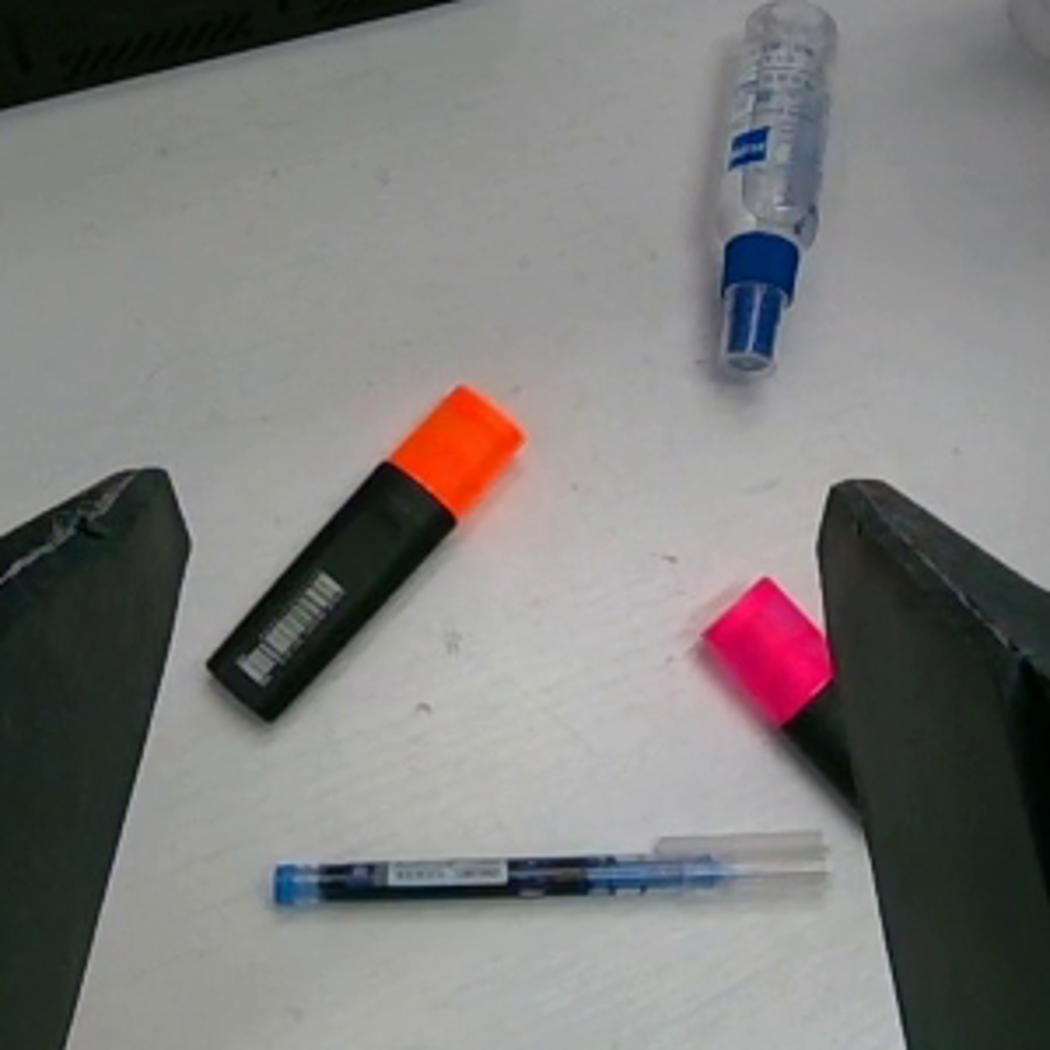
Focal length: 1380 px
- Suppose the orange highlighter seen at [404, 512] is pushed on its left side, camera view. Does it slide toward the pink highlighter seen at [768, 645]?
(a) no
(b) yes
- b
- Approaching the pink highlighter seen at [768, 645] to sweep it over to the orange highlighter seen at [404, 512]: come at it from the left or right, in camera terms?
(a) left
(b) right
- b
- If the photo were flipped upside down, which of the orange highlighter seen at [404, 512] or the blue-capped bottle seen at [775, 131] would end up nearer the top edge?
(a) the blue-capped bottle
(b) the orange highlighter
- b
